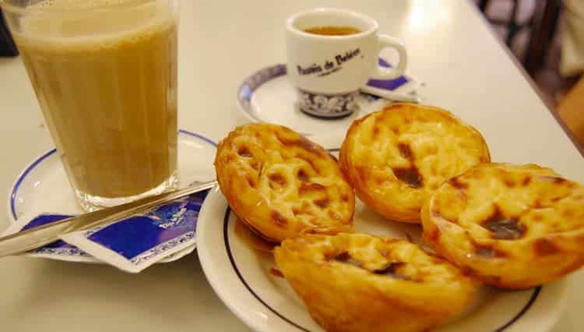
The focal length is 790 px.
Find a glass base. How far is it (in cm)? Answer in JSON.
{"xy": [113, 202], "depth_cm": 46.5}
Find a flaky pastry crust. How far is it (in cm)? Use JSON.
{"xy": [407, 157], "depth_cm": 43.3}
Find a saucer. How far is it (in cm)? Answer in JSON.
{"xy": [60, 195], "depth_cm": 46.5}
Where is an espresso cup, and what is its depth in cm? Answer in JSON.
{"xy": [335, 58], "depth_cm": 56.3}
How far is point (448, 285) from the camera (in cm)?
34.5
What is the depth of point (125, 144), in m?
0.45
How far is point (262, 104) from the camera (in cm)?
59.1
